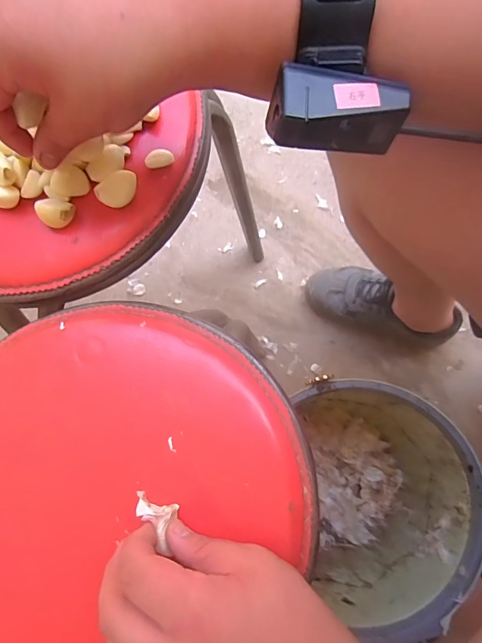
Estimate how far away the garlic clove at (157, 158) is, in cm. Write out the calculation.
Edges: (144, 163), (174, 156)
True size ≈ 2.3 cm
Size in pixels = √((174 - 144)² + (163 - 156)²) = 31 px
Focal length ≈ 400 px
Depth = focal length · true size / size in pixels = 400 · 2.3 / 31 = 29.7 cm
